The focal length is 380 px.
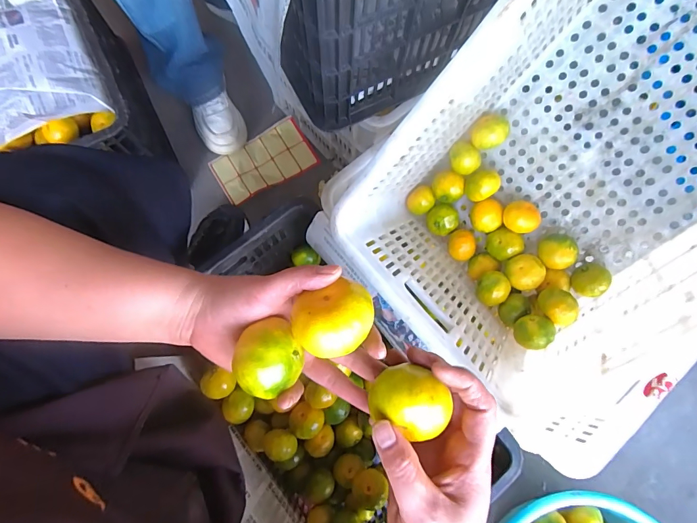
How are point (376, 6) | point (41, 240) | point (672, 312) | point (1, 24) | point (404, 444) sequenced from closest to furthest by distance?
point (404, 444) < point (41, 240) < point (376, 6) < point (672, 312) < point (1, 24)

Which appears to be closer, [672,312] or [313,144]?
[672,312]

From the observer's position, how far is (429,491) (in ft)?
0.779

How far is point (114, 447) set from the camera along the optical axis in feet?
1.175

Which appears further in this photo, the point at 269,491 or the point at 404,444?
the point at 269,491

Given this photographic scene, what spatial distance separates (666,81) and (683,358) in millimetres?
383

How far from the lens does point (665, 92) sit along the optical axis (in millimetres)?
523

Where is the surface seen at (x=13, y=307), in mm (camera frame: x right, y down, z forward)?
(-227, 31, 259)

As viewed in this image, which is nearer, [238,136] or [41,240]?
[41,240]

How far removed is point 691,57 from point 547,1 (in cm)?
26.0

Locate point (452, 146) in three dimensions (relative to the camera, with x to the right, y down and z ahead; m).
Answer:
(0.168, -0.187, 0.617)

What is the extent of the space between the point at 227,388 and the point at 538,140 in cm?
64.5

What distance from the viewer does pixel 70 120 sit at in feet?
2.049

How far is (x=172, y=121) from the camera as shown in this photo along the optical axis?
87.8cm

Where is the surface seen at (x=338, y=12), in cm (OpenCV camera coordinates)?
(-1.0, -25.5, 39.0)

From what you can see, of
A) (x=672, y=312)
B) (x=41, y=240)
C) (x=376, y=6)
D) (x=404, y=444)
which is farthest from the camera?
(x=672, y=312)

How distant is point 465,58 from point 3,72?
2.324 feet

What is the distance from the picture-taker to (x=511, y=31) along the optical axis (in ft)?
1.284

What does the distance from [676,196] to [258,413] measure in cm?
73.8

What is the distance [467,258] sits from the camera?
0.670 meters

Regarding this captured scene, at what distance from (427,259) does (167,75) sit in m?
0.639

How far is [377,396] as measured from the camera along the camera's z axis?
0.262 metres

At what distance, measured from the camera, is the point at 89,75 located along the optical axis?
2.092ft
